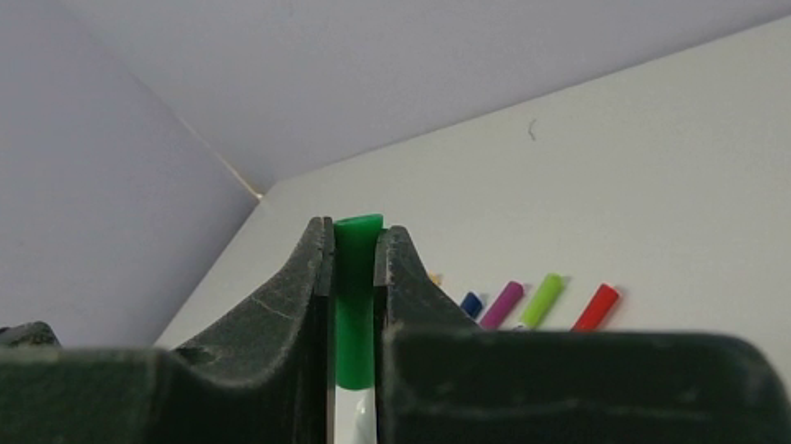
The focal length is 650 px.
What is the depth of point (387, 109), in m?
0.777
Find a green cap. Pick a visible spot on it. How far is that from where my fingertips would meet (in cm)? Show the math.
Where the fingertips would meet: pixel (379, 233), depth ~ 14.9 cm
Green cap: pixel (359, 231), depth ~ 13.7 cm
Ahead = object depth - fingertip depth = 13.7 - 14.9 = -1.2 cm
Right of the fingertips ~ -0.4 cm
Down from the fingertips ~ -0.2 cm
Straight-line distance = sqrt(ahead**2 + right**2 + down**2) = sqrt((-1.2)**2 + (-0.4)**2 + (-0.2)**2) = 1.3 cm
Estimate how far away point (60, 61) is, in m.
0.858
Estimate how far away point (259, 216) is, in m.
0.913
